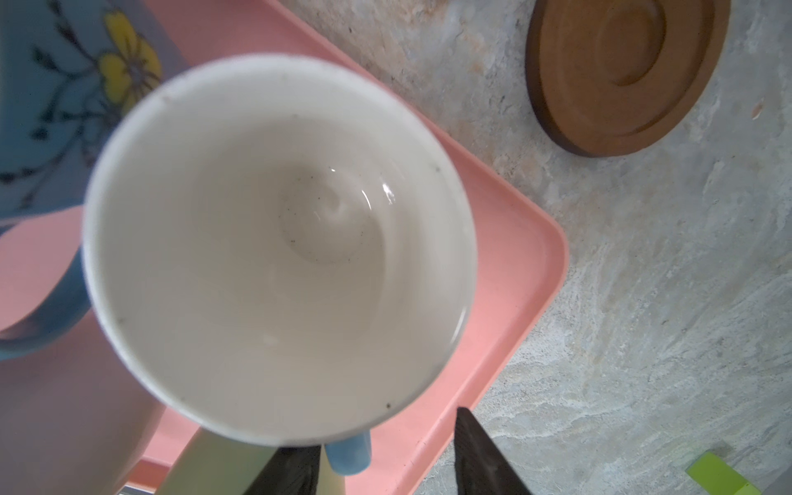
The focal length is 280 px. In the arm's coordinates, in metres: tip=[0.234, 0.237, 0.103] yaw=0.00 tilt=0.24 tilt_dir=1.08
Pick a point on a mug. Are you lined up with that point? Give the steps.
Mug: pixel (86, 54)
Spot straight below the gripper: (362, 312)
Gap right in the image ≈ -0.062 m
Gap up in the image ≈ 0.099 m
Image right, in the arm's axes = (cos(yaw), sin(yaw)) = (cos(0.00), sin(0.00)) = (1.000, 0.000)
Image up, in the arm's axes = (-sin(yaw), cos(yaw)) = (0.000, 1.000)
Move = gap right · image right + gap up · image up = -0.062 · (1.000, 0.000) + 0.099 · (0.000, 1.000) = (-0.062, 0.099) m
Goal = tip + move = (0.234, 0.237) + (-0.062, 0.099) = (0.172, 0.336) m
Length of the move = √((-0.062)² + 0.099²) = 0.117 m
Lined up (within 0.02 m)? 0.117 ≥ 0.02, so no
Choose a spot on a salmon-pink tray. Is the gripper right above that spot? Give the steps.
Salmon-pink tray: pixel (213, 28)
Spot straight below the gripper: (362, 312)
Gap right in the image ≈ -0.066 m
Gap up in the image ≈ 0.140 m
Image right, in the arm's axes = (cos(yaw), sin(yaw)) = (cos(0.00), sin(0.00)) = (1.000, 0.000)
Image up, in the arm's axes = (-sin(yaw), cos(yaw)) = (0.000, 1.000)
Move = gap right · image right + gap up · image up = -0.066 · (1.000, 0.000) + 0.140 · (0.000, 1.000) = (-0.066, 0.140) m
Goal = tip + move = (0.234, 0.237) + (-0.066, 0.140) = (0.168, 0.377) m
Length of the move = √((-0.066)² + 0.140²) = 0.155 m
Lined up (within 0.02 m)? 0.155 ≥ 0.02, so no
